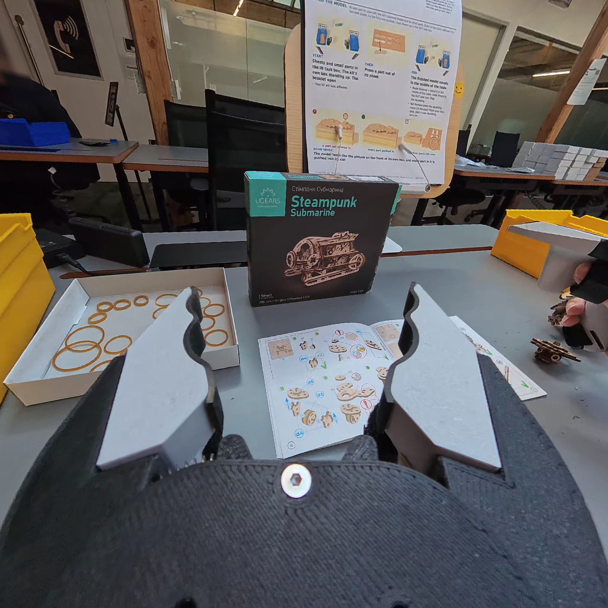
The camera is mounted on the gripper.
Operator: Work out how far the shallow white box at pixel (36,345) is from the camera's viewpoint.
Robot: Close to 24.3 cm.
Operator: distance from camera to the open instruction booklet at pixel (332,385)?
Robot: Roughly 26.2 cm.
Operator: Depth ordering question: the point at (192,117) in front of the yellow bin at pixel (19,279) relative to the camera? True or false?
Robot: false
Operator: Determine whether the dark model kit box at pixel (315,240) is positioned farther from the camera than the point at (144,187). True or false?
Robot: false
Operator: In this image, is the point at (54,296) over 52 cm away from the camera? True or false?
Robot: false
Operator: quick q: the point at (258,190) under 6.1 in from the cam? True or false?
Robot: false
